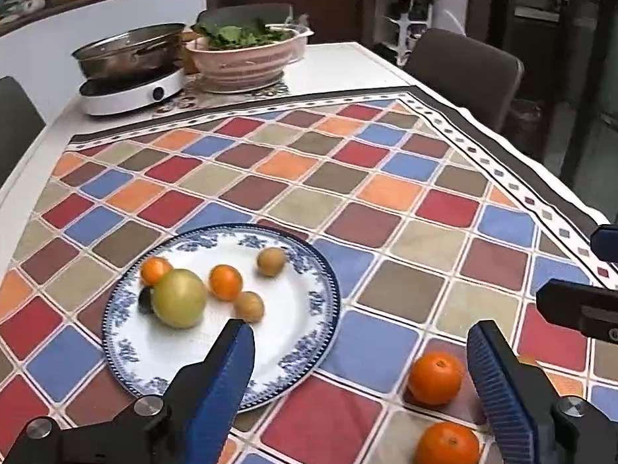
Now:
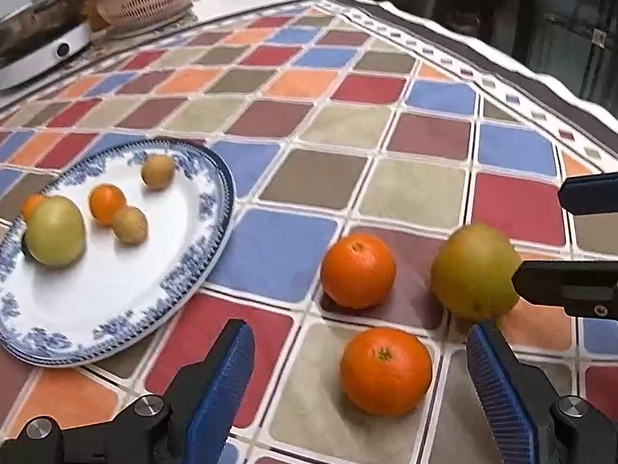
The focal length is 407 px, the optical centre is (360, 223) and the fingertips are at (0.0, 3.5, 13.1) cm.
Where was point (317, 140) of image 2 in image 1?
[404, 255]
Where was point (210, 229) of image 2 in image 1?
[321, 325]
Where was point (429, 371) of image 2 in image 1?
[476, 452]
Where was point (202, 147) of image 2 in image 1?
[307, 244]
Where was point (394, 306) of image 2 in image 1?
[457, 407]
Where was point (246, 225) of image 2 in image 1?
[347, 324]
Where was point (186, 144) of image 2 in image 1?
[294, 239]
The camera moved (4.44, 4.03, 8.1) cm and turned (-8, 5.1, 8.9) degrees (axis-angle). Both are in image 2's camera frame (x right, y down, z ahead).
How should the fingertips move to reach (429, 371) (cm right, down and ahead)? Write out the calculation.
In image 1: (476, 452)
Lens distortion: too large to triangulate
Depth ≈ 16.9 cm
Right of the camera ≈ 3.0 cm
Down from the camera ≈ 6.5 cm
Offset = (right, down, depth) - fingertips = (3.0, 6.5, 16.9) - (0.0, 3.5, 13.1) = (3.0, 3.0, 3.8) cm
Between the fingers? no
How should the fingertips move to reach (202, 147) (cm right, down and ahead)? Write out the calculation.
In image 1: (307, 244)
Lens distortion: too large to triangulate
Depth ≈ 31.2 cm
Right of the camera ≈ -13.0 cm
Down from the camera ≈ -6.3 cm
Offset = (right, down, depth) - fingertips = (-13.0, -6.3, 31.2) - (0.0, 3.5, 13.1) = (-13.0, -9.8, 18.1) cm
Between the fingers? no
